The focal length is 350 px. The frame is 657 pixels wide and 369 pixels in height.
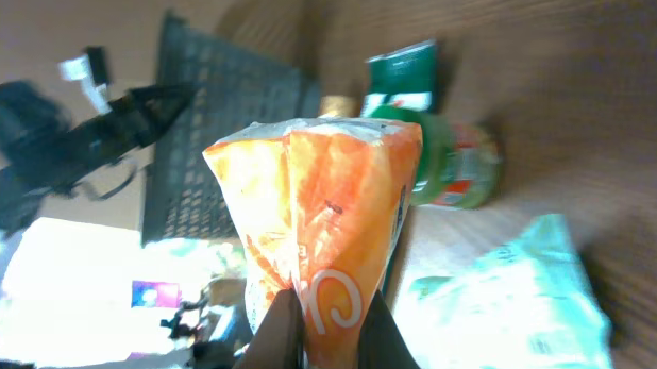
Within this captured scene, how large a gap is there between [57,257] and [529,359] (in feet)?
6.033

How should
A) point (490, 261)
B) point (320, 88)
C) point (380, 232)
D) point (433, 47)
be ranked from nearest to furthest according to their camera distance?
point (380, 232)
point (490, 261)
point (433, 47)
point (320, 88)

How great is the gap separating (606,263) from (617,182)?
42mm

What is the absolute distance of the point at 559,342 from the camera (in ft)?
0.536

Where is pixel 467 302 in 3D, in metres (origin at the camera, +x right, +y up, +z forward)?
(0.082, -0.070, 0.205)

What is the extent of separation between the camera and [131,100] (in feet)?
1.325

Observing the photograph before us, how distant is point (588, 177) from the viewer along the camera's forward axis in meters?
0.190

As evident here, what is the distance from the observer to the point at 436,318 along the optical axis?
0.223 meters

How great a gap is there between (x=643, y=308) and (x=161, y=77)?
60.9cm

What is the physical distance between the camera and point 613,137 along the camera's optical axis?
18.1 centimetres

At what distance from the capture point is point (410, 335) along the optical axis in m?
0.310

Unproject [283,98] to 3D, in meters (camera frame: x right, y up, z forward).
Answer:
(-0.085, 0.161, 0.645)

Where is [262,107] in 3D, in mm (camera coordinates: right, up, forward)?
(-122, 140, 632)

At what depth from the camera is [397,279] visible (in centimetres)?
34.3

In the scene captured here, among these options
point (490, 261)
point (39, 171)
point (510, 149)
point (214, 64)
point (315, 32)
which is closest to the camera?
point (490, 261)

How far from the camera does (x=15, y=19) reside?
76.3 centimetres

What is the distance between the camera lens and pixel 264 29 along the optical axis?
892mm

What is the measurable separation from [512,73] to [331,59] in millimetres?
434

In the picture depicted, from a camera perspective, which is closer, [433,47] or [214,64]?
[433,47]

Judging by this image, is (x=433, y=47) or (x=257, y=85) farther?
(x=257, y=85)

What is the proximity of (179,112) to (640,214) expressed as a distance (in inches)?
18.10

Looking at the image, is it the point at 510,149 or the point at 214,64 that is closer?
the point at 510,149

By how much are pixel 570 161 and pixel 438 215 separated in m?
0.116
